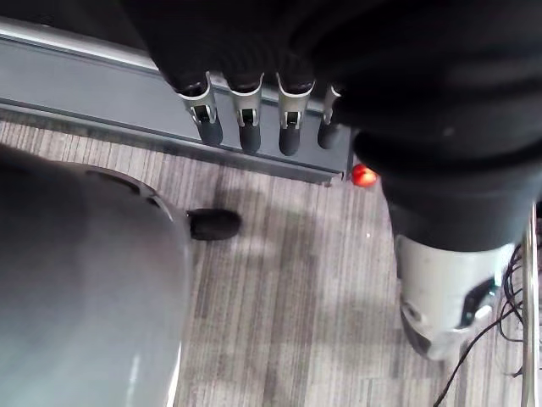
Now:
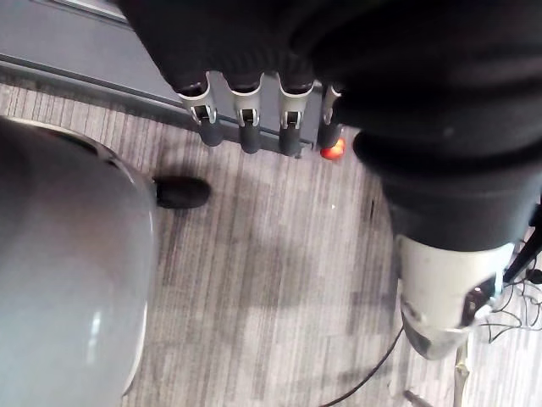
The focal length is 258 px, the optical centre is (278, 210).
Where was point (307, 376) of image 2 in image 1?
out of view
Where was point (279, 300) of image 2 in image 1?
[314, 337]
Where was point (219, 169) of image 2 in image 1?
[249, 200]
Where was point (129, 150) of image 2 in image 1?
[166, 186]
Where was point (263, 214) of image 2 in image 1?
[294, 244]
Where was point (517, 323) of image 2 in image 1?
out of view
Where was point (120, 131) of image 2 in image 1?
[159, 169]
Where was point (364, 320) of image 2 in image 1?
[410, 362]
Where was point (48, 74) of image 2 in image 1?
[97, 124]
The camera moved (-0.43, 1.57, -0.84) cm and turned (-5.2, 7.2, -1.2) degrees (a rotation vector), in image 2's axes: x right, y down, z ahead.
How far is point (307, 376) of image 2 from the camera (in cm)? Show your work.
In image 1: out of view, so can't triangulate
Depth by eye ≈ 67.1 cm
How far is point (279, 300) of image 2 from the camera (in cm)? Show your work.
In image 1: (314, 337)
Lens distortion: small
Corrected for the turn = (314, 337) rotated by (5.2, -7.2, 1.2) degrees = (278, 308)
Shift in y = 308 − 300 = 8 px, too small to triangulate
Depth by eye ≈ 64.2 cm
